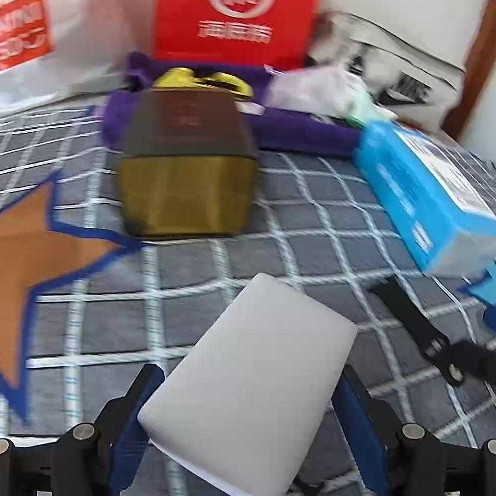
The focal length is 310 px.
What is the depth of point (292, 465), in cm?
8.2
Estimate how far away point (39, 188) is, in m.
0.198
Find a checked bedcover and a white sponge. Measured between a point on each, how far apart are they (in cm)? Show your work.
Checked bedcover: at (151, 303), depth ≈ 16.0 cm
White sponge: at (252, 394), depth ≈ 9.4 cm
Difference across the image ≈ 5.9 cm
Depth difference = 16.0 − 9.4 = 6.6 cm
Straight-line distance = √(difference across the image² + depth difference²) = √(5.9² + 6.6²) = 8.9 cm
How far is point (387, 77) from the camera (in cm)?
39.0
